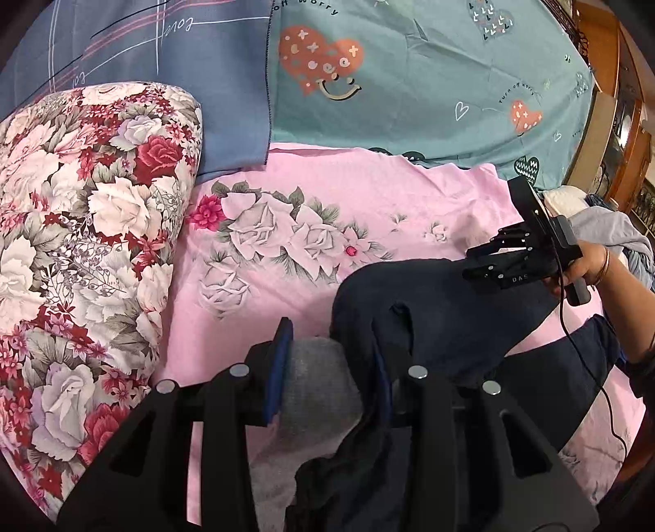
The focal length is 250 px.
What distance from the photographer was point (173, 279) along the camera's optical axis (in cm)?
25.1

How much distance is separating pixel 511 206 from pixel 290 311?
528 mm

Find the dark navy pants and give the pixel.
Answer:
[429, 310]

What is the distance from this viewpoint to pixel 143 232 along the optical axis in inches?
7.15

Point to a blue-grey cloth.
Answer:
(185,61)

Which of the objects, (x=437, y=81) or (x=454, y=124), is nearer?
(x=437, y=81)

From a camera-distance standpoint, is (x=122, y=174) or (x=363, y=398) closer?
(x=363, y=398)

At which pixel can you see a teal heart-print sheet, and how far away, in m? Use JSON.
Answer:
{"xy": [429, 82], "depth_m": 0.389}

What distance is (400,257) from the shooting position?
0.33 metres

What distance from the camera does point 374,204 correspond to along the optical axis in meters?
0.38

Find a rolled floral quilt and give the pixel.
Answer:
[81, 246]

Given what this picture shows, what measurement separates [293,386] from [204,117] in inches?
15.78

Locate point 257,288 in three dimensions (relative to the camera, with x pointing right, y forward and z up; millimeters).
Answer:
(-73, 257, -30)

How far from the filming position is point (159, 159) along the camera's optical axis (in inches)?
8.32

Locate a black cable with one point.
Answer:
[584, 363]

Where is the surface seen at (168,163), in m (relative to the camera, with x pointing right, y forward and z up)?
(-0.175, 0.224, 0.107)

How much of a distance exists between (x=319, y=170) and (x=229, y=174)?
0.15m

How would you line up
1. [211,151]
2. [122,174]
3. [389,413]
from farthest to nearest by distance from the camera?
[211,151] → [122,174] → [389,413]

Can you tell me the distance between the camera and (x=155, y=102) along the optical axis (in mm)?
213

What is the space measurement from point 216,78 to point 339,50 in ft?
0.70

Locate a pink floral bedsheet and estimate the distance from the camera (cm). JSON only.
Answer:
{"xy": [347, 184], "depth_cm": 39.8}

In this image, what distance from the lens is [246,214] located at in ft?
1.03

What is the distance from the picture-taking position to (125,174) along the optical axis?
0.18 meters
